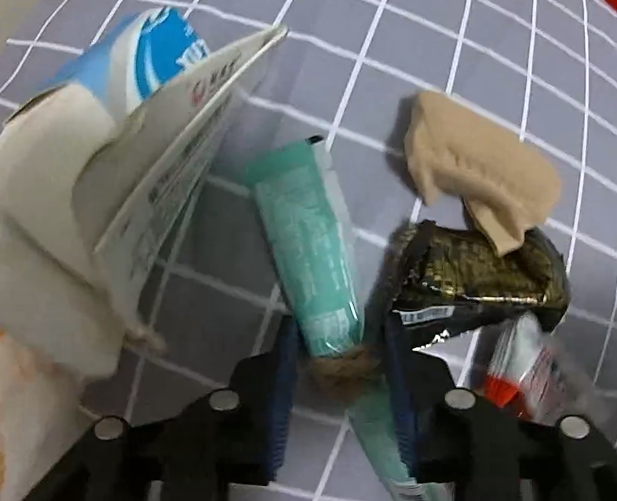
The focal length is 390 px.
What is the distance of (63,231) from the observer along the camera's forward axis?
6.6cm

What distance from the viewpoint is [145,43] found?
99 mm

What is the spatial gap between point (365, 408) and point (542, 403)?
0.067 meters

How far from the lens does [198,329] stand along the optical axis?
12.7 cm

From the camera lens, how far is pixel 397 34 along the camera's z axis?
141mm

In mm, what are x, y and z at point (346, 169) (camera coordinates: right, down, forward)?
(14, -29, 135)

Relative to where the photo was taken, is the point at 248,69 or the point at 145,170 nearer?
the point at 145,170

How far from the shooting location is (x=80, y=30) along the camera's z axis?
0.428ft

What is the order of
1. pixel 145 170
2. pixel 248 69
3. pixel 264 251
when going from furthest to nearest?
pixel 264 251 → pixel 248 69 → pixel 145 170

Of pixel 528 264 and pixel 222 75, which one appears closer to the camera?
pixel 222 75

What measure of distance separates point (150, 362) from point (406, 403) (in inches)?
3.53

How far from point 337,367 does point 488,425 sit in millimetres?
60

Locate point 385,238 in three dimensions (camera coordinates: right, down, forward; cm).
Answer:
(2.7, -0.4, 13.4)

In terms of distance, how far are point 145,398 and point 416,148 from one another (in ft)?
0.428

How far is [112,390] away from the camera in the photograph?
12.3 centimetres

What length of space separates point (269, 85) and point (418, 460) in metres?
0.130

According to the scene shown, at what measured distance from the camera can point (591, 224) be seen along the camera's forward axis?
14.2cm

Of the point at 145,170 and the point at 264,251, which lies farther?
the point at 264,251

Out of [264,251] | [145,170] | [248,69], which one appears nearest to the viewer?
[145,170]

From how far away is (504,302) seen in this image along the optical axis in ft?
0.385

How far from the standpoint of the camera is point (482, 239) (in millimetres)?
125

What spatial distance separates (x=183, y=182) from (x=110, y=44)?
0.171 ft

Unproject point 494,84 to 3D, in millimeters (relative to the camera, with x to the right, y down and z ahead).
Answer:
(81, -72, 142)
